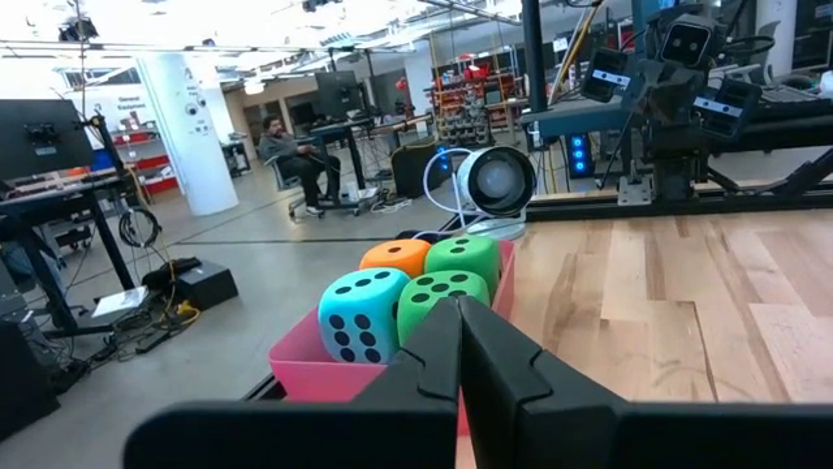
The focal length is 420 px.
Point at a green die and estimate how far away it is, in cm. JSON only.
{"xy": [444, 284], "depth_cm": 39.1}
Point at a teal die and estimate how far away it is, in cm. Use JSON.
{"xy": [357, 308], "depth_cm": 40.0}
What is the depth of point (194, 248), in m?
4.52
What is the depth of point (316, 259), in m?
3.54
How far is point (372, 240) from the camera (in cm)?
366.9
